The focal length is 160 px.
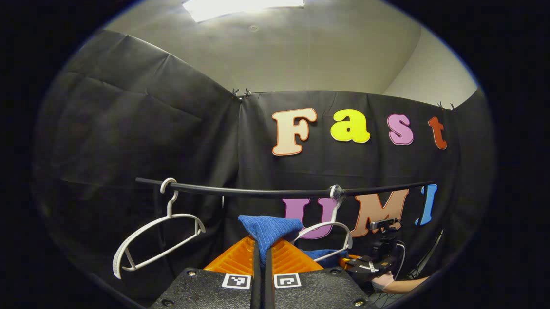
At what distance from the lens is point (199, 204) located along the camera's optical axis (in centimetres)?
68.2

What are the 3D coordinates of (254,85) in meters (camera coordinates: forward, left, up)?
(1.152, 0.161, 0.645)

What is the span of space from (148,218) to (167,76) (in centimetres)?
67.5

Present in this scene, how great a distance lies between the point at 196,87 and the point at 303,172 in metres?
0.761

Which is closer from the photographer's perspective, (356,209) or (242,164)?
(356,209)

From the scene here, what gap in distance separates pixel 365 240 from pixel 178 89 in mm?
1279

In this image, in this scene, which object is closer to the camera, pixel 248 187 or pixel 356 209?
pixel 356 209

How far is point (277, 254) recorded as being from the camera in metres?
0.096

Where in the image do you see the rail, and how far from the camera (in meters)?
(263,193), 0.274 meters

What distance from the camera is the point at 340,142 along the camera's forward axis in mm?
786

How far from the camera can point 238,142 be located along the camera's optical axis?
3.231ft

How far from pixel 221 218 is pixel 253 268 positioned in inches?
34.71

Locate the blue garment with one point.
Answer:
(269,229)

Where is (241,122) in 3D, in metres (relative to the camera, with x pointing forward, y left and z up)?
(1.032, 0.228, 0.253)

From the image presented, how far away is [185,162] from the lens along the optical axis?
611 millimetres

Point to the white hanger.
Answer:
[334,214]

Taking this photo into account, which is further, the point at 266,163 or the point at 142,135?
the point at 266,163

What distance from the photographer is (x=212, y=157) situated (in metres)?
0.783

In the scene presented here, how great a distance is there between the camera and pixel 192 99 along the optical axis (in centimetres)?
64.6

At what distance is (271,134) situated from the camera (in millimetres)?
927
